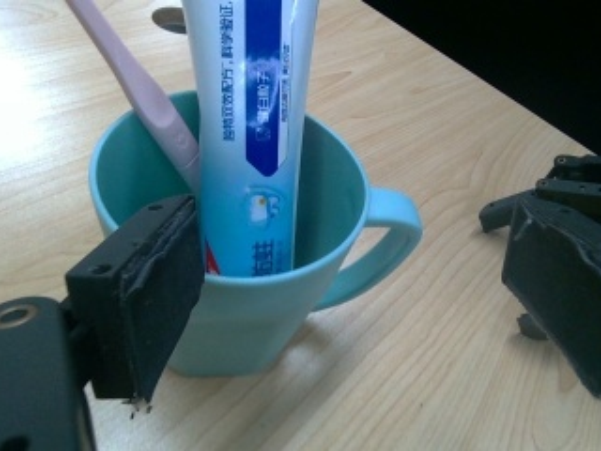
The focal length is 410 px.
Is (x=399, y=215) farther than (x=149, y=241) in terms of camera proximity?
Yes

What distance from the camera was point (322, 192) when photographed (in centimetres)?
16.7

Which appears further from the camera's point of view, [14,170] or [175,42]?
[175,42]

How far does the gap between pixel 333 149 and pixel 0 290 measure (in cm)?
16.4

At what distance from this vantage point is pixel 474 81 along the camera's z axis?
1.461ft

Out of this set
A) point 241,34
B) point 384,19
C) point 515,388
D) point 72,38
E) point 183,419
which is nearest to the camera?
point 241,34

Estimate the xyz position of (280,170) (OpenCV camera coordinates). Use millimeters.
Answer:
(-6, -18, 133)

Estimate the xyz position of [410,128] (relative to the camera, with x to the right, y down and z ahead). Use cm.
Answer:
(9.8, -8.5, 35.4)

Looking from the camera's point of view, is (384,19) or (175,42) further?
(384,19)

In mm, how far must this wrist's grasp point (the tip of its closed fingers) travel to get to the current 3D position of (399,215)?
42

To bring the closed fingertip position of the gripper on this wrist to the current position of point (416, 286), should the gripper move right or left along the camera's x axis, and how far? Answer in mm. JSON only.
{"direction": "right", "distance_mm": 53}

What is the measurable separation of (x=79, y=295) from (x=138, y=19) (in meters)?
0.369

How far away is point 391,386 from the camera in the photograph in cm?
20.3

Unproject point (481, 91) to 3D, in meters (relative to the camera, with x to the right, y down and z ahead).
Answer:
(0.200, -0.148, 0.434)

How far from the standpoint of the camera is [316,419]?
186mm

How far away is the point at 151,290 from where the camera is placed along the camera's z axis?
0.075 m

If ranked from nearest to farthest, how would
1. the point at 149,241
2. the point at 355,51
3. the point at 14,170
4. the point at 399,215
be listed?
the point at 149,241 → the point at 399,215 → the point at 14,170 → the point at 355,51

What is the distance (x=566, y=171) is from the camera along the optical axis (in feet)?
0.868

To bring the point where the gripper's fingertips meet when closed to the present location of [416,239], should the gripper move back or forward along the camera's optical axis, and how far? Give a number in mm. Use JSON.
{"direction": "forward", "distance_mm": 48}

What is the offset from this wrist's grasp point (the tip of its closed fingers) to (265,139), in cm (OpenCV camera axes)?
(-2.8, -2.8, 1.7)

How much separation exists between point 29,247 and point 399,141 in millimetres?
265

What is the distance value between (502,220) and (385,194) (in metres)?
0.164

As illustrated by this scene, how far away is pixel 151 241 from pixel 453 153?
318 millimetres

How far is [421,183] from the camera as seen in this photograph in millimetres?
310

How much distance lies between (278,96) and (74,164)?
17.8cm

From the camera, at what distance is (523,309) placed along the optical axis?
9.94 inches

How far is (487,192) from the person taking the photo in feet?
1.058
